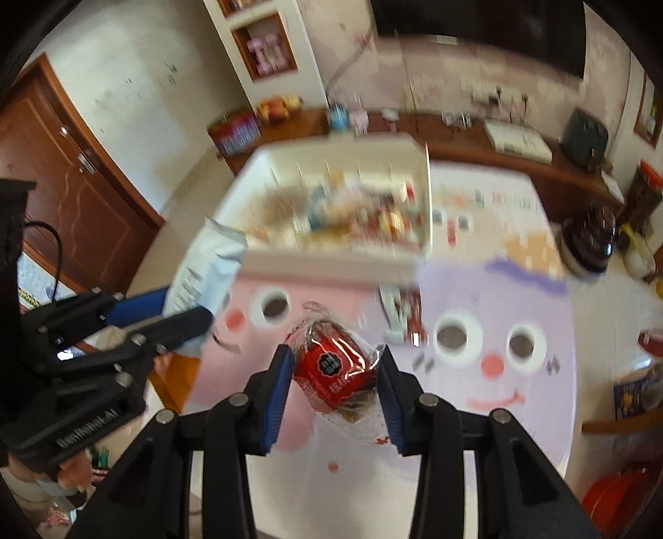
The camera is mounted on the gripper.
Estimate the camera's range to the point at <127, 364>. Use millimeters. Approx. 76 millimeters
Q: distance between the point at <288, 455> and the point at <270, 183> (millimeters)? Approx. 472 millimeters
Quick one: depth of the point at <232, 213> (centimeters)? Approx. 38.4 centimeters
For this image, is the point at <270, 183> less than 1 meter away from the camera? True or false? True
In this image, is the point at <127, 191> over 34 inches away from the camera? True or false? True
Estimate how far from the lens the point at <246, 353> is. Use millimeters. Approx. 334 millimeters
